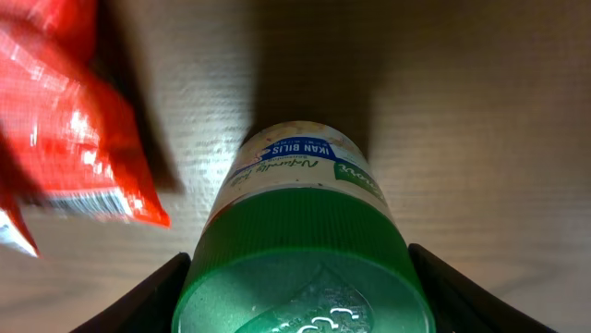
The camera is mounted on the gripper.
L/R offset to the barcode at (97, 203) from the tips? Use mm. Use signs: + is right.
-81
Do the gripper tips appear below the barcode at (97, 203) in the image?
yes
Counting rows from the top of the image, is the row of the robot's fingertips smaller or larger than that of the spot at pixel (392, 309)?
smaller
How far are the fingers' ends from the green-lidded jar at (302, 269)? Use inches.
1.3
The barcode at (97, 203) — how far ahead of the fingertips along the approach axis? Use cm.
3.3
